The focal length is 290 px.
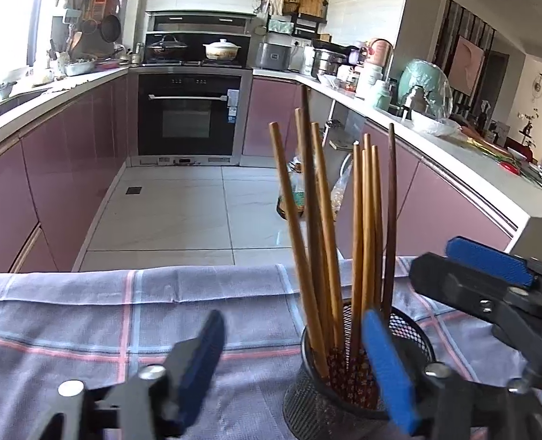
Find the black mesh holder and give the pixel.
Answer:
(331,413)

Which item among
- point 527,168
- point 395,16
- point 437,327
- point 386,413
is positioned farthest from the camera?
point 527,168

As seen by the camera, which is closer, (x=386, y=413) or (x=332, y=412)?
(x=386, y=413)

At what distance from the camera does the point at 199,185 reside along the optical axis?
202.7cm

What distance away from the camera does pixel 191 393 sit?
7.4 centimetres

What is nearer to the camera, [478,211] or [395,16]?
[478,211]

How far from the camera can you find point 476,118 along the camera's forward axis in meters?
2.12

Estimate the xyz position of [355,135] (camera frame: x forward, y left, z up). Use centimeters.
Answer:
(136.2, -40.9, 42.2)

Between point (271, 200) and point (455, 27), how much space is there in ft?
10.13

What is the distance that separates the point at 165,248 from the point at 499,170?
1499 mm

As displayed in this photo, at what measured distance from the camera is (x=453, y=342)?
277mm

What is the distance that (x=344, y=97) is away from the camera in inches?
51.82

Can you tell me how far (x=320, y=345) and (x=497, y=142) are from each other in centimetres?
294.2

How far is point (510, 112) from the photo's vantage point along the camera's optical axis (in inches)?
127.18

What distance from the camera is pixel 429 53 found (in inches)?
55.27

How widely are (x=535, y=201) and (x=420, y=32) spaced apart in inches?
51.62

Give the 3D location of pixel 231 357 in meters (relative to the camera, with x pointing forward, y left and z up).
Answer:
(0.244, 0.037, -0.123)

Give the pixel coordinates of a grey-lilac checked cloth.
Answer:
(68,340)

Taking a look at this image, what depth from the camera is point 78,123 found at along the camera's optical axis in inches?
43.19
